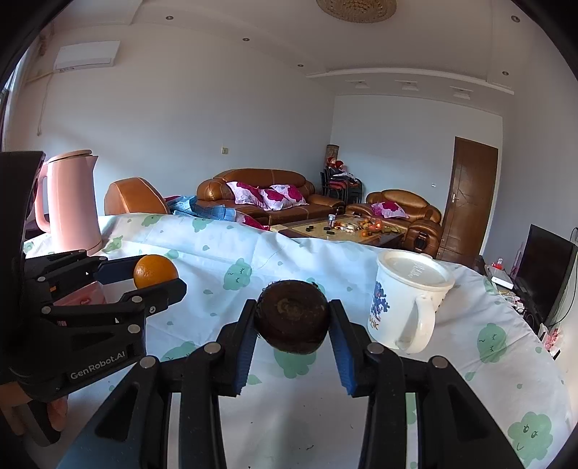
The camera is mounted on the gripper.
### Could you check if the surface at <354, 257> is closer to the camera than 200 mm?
No

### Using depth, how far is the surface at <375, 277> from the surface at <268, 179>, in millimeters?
~2973 mm

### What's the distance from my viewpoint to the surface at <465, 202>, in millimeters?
~2957 mm

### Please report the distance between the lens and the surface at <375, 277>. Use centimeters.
~32.3 cm

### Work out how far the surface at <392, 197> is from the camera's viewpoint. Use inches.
~134.4 in

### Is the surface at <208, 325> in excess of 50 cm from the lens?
No

